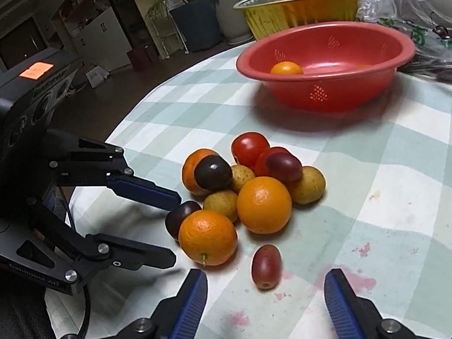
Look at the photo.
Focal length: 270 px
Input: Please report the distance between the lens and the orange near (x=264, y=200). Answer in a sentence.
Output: I'd say 160 mm.
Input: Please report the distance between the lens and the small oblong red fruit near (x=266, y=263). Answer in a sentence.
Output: I'd say 147 mm.
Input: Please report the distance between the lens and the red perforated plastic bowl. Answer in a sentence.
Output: I'd say 300 mm.
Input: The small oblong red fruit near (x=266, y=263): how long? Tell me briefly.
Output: Roughly 27 mm.
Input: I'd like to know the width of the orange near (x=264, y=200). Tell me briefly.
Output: Maybe 34 mm.
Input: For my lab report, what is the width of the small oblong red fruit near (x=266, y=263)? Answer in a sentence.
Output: I'd put it at 18 mm.
